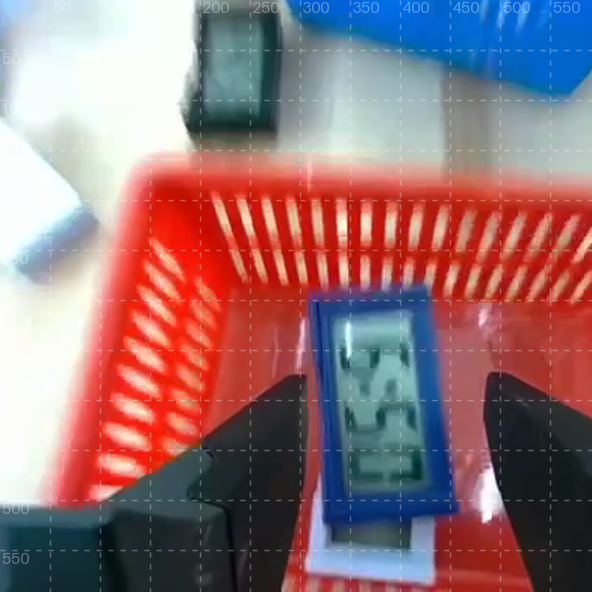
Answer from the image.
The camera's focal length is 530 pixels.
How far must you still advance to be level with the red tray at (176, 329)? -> 4.4cm
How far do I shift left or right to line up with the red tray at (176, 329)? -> 6.1cm to the left
